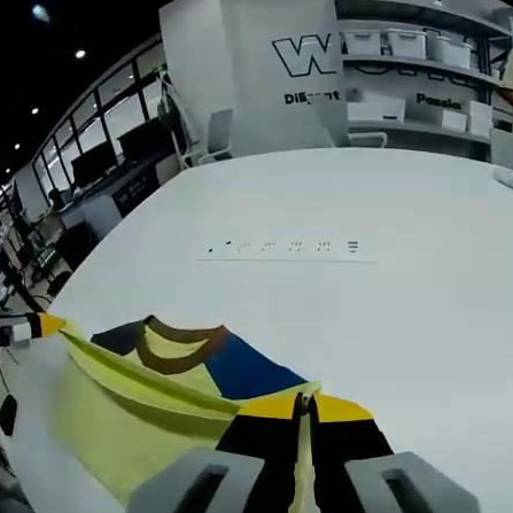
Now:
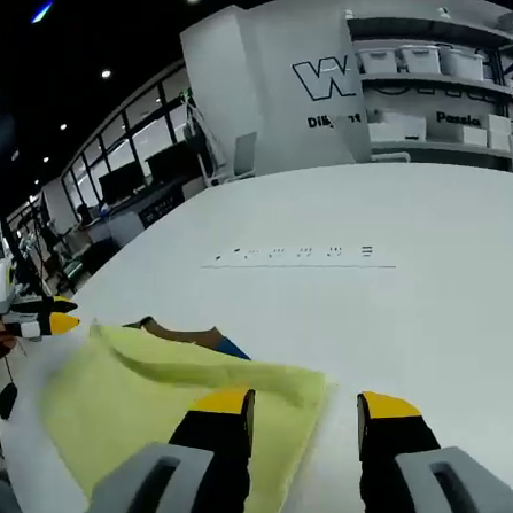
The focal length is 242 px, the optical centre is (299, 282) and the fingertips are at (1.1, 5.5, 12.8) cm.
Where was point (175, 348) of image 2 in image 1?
[184, 348]
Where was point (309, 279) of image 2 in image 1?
[302, 274]
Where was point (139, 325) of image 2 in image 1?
[142, 324]
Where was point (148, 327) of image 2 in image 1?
[152, 326]
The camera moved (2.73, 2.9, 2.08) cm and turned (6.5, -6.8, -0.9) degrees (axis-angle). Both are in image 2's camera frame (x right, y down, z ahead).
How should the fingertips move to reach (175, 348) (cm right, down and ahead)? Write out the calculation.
In image 1: (184, 348)
Lens distortion: large, but it mostly cancels out here
Without the rotation = (184, 348) rotated by (-6.5, 6.8, 0.9) degrees = (213, 373)
Shift in x = 213 − 175 = 38 px
Pixels from centre = 213 − 299 = -86 px
Depth = (focal length × move right − pixels from centre × move ahead) / shift = (242 × 2.73 − (-86) × 2.08) / 38 = (660.66 − (-178.88)) / 38 = 839.54 / 38 = 22.1 cm
Right of the camera ≈ -12.9 cm
Down from the camera ≈ 6.8 cm
From the fingertips = (right, down, depth) − fingertips = (-12.9, 6.8, 22.1) − (1.1, 5.5, 12.8) = (-14.0, 1.3, 9.3) cm
Between the fingers? no
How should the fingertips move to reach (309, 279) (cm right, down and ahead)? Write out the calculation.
In image 1: (302, 274)
Lens distortion: small
Without the rotation = (302, 274) rotated by (-6.5, 6.8, 0.9) degrees = (331, 302)
Shift in y = 302 − 279 = 23 px
Pixels from centre = 302 − 282 = 20 px
Depth = (focal length × move down − pixels from centre × move ahead) / shift = (242 × 2.9 − 20 × 2.08) / 23 = (701.8 − 41.6) / 23 = 660.2 / 23 = 28.7 cm
Right of the camera = (x − centre x) × depth / focal length = (309 − 299) × 28.7 / 242 = 1.2 cm
Down from the camera = (y − centre y) × depth / focal length = (279 − 282) × 28.7 / 242 = -0.4 cm
From the fingertips = (right, down, depth) − fingertips = (1.2, -0.4, 28.7) − (1.1, 5.5, 12.8) = (0.1, -5.9, 15.9) cm
Between the fingers? no
